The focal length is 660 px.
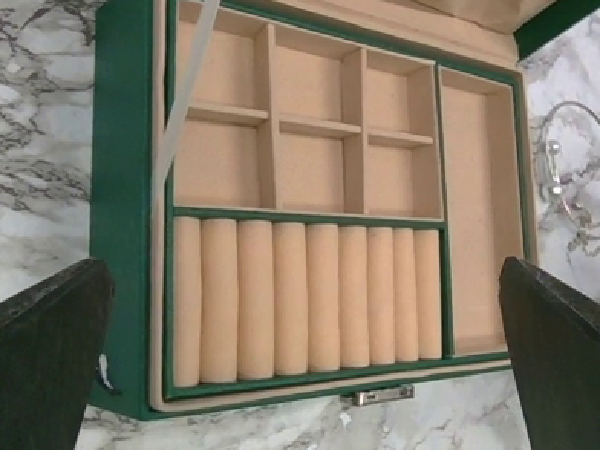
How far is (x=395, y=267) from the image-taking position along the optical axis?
0.311m

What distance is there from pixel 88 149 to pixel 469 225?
0.659 feet

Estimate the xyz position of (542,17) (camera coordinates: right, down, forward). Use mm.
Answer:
(137, -117, 361)

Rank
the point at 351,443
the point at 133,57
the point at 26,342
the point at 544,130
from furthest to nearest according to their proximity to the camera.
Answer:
1. the point at 544,130
2. the point at 351,443
3. the point at 133,57
4. the point at 26,342

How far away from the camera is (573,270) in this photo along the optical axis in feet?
1.599

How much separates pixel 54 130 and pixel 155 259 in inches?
3.38

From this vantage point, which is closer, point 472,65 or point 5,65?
point 5,65

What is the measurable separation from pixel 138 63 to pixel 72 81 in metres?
0.049

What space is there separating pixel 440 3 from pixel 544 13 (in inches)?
2.78

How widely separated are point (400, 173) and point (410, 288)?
59mm

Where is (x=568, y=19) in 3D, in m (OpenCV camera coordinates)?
(0.149, -0.114, 0.352)

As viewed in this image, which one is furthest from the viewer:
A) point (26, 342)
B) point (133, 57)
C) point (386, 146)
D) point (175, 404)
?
point (386, 146)

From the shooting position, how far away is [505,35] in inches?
14.70

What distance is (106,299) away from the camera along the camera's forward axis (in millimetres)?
148

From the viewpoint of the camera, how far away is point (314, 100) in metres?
0.306

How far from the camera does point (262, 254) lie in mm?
268

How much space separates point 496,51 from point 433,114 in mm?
69

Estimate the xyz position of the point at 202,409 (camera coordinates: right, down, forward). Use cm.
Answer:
(-3.4, 6.6, 24.4)

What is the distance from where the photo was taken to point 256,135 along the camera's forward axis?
28.3cm

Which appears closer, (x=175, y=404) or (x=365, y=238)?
(x=175, y=404)

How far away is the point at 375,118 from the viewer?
1.073 feet

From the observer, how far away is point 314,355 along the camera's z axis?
0.918 ft

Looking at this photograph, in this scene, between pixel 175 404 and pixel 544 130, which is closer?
pixel 175 404
